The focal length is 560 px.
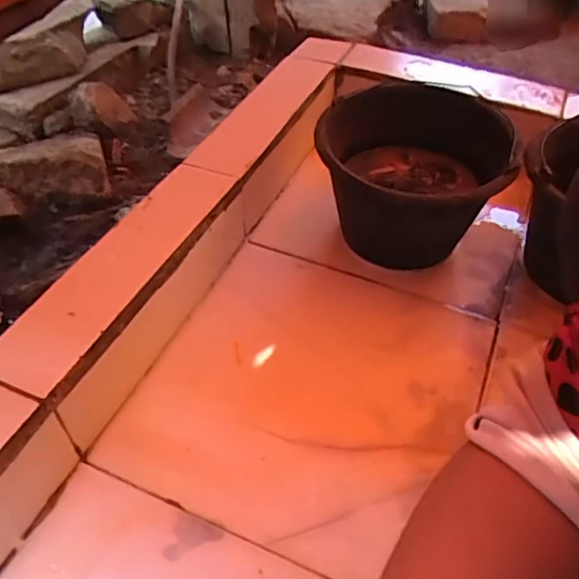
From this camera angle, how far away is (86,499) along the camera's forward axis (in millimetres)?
581

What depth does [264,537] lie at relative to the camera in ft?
1.834

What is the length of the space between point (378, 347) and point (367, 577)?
0.272m

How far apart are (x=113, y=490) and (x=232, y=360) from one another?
0.201 metres

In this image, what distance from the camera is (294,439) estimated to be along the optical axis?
62.8cm

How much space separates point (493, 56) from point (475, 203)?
3.209 ft

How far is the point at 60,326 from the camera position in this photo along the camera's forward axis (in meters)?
0.590

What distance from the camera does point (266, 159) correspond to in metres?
0.858

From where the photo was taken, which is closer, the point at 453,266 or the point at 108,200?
the point at 453,266

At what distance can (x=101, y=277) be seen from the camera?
632 millimetres

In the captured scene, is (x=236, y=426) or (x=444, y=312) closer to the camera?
(x=236, y=426)

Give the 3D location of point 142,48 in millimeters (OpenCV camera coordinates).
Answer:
(-330, -542, 1256)

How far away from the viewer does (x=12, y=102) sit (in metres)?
1.107

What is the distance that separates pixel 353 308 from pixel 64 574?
0.446 metres

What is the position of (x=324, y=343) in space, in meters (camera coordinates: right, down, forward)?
(0.045, 0.070, 0.716)

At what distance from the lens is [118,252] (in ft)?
2.163

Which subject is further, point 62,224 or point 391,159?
point 62,224

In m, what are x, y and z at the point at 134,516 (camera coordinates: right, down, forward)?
(-0.158, 0.232, 0.571)

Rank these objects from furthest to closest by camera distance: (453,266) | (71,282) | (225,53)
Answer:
1. (225,53)
2. (453,266)
3. (71,282)

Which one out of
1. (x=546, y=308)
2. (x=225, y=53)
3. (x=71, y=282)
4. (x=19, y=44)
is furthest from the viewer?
(x=225, y=53)

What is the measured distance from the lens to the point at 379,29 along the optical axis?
5.203 feet

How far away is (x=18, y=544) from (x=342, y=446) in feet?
1.121

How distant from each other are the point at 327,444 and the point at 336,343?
14.0 centimetres
